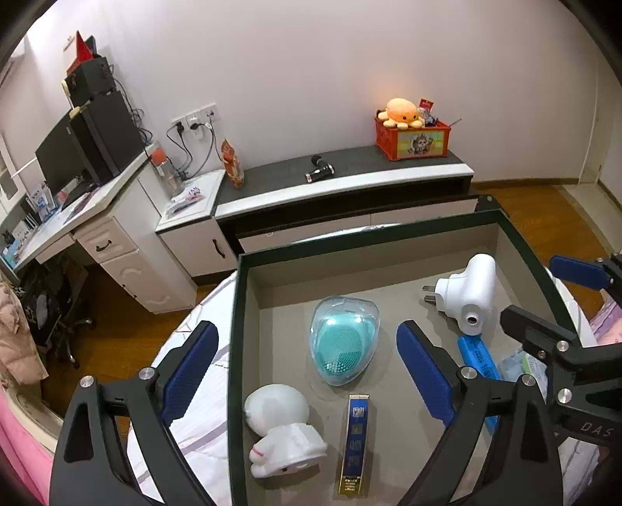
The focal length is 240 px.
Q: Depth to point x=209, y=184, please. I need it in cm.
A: It's 105.6 centimetres away.
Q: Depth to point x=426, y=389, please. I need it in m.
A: The camera is 0.075 metres from point x=426, y=389.
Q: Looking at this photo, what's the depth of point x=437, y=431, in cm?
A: It's roughly 12.8 centimetres from the lens.
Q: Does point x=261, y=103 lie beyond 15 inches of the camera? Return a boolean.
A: True
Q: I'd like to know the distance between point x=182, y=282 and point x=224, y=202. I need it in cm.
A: Approximately 46.4 centimetres.
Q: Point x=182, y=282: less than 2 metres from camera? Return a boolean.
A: True
